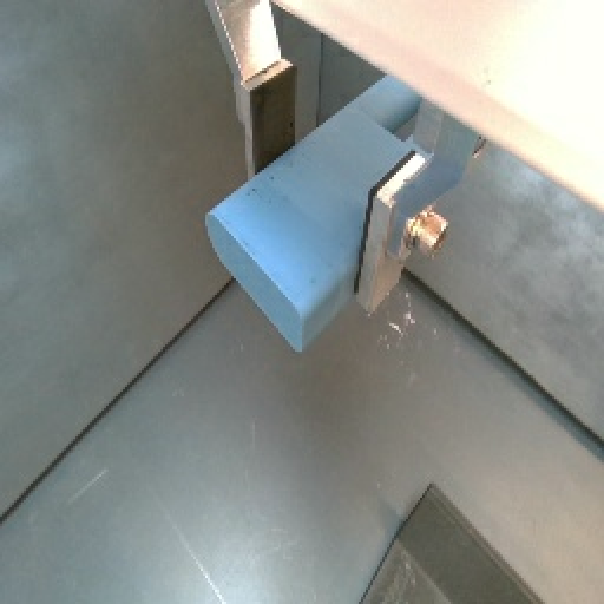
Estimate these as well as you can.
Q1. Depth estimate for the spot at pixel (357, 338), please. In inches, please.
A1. Relative to the camera, the spot at pixel (357, 338) sits at a depth of 12.7 in.

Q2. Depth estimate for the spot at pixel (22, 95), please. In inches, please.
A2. Relative to the camera, the spot at pixel (22, 95) sits at a depth of 9.6 in.

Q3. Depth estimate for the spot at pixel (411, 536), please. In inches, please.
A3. Relative to the camera, the spot at pixel (411, 536) sits at a depth of 9.8 in.

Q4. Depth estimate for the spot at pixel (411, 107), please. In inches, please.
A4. Relative to the camera, the spot at pixel (411, 107) sits at a depth of 7.6 in.

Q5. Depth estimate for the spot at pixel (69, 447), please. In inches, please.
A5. Relative to the camera, the spot at pixel (69, 447) sits at a depth of 10.9 in.

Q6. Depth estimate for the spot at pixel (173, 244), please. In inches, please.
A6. Relative to the camera, the spot at pixel (173, 244) sits at a depth of 12.1 in.

